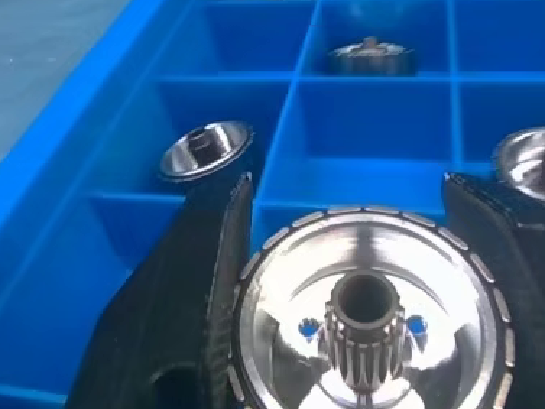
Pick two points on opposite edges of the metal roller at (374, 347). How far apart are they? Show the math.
Actual size ≈ 3.7 cm
Endpoints: (232, 347), (513, 347)
Size in the image = 513 - 232 = 281 px
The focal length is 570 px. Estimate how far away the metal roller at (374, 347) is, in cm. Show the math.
Depth = focal length · actual size / size in the image = 570 · 3.7 / 281 = 7.5 cm
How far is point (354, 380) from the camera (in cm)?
7.5
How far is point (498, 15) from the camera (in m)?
0.207
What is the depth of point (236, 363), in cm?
7.4
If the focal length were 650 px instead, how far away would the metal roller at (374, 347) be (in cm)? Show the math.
Depth = focal length · actual size / size in the image = 650 · 3.7 / 281 = 8.6 cm
